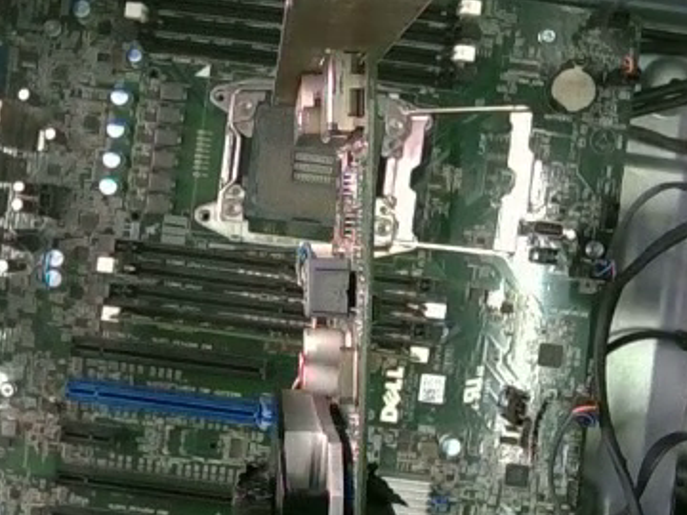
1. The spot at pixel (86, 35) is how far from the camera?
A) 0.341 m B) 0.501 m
A
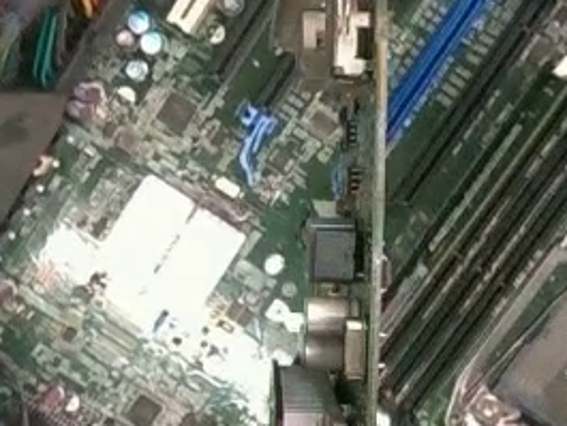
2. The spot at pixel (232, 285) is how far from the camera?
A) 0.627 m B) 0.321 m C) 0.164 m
B
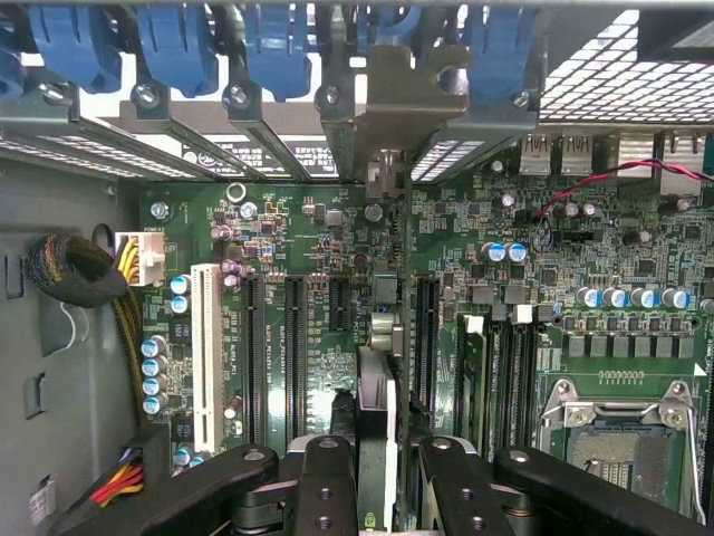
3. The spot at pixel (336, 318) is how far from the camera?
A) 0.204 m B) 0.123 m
A
